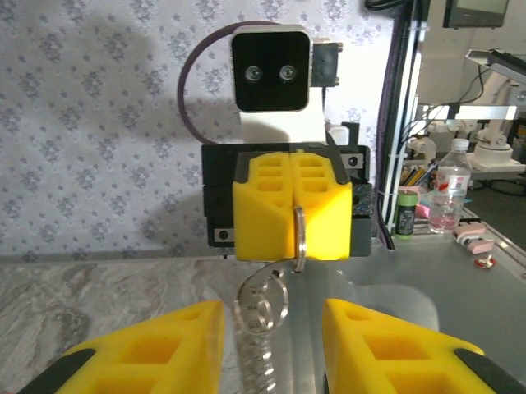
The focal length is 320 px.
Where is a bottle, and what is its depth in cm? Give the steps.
Pixel: (454, 172)
Endpoints: (440, 231), (461, 138)
Apparent size = sqrt((461 - 440)^2 + (231 - 138)^2) = 95 px
Actual size: about 22.6 cm
Depth = focal length * actual size / apparent size = 320 * 22.6 / 95 = 76.1 cm
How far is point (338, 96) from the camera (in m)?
0.658
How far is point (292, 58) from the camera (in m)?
0.162
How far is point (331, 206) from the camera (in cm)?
12.2
